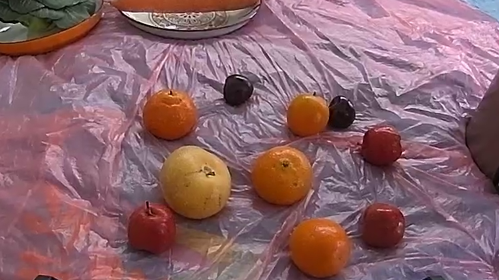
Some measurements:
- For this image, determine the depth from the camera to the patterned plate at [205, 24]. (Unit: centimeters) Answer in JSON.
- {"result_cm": 47.8}
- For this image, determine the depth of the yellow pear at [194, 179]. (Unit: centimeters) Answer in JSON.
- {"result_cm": 27.6}
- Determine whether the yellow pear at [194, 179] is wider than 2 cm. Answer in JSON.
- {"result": true}
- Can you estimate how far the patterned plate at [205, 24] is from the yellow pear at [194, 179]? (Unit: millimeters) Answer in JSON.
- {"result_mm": 271}
